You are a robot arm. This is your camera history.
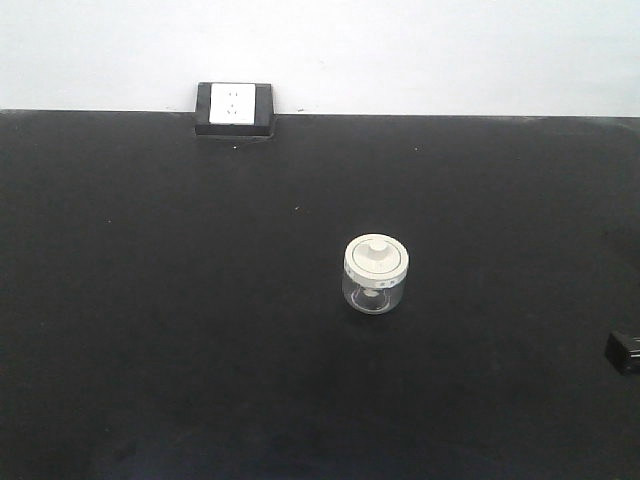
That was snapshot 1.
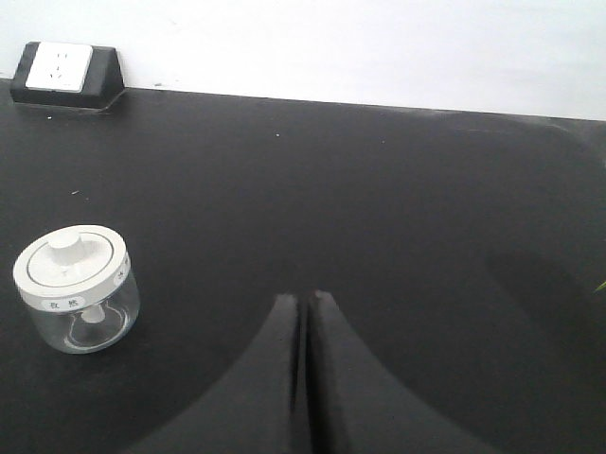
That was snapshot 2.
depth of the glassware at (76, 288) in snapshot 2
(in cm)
33.6
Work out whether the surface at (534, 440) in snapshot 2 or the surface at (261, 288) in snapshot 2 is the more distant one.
surface at (261, 288) in snapshot 2
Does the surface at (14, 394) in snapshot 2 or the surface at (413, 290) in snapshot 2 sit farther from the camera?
surface at (413, 290) in snapshot 2
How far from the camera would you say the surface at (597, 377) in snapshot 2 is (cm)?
38.6
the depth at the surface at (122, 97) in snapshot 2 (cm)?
77.8
